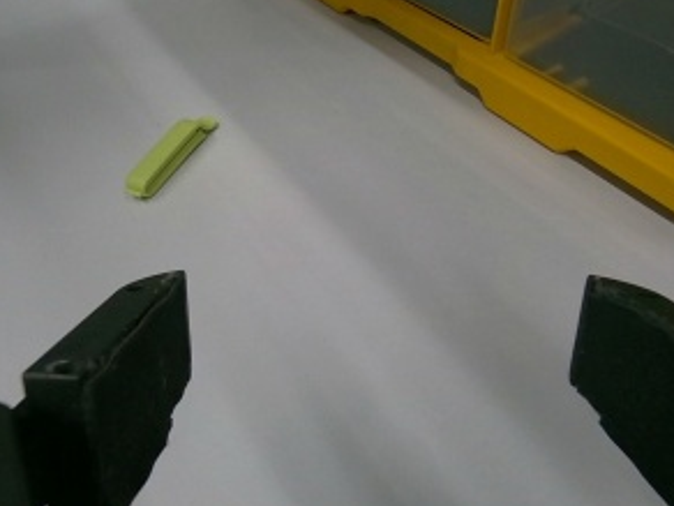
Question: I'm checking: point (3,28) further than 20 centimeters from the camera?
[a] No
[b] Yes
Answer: b

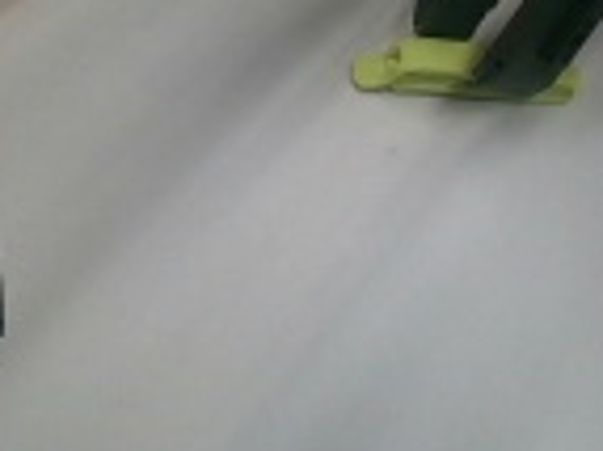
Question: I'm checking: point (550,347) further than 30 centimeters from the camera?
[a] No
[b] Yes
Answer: a

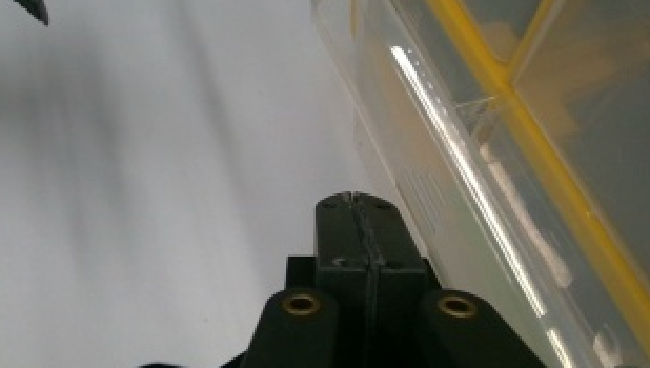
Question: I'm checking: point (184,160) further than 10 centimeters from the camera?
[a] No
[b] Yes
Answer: b

